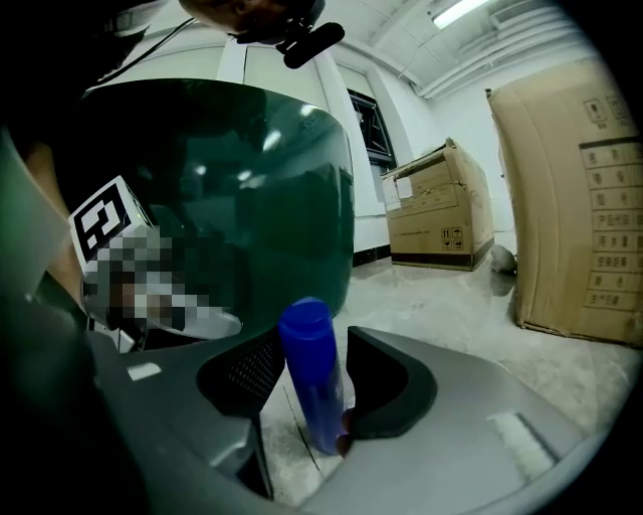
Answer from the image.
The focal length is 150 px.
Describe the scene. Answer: A gripper with dark jaws is around a blue cylindrical object above a pale, shiny tiled floor. A large glossy dark green curved surface fills the left side, with a black-and-white square marker in front of it. Cardboard boxes stand on the right and in the background of a white-walled room.
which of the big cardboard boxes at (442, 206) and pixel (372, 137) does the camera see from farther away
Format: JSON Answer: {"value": "pixel (372, 137)"}
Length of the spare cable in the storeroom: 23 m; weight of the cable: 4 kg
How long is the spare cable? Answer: 23 m
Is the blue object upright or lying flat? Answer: Roughly upright
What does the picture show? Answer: A wide-angle view of a gripper around a blue cylinder, with a glossy green surface and cardboard boxes in a white room.
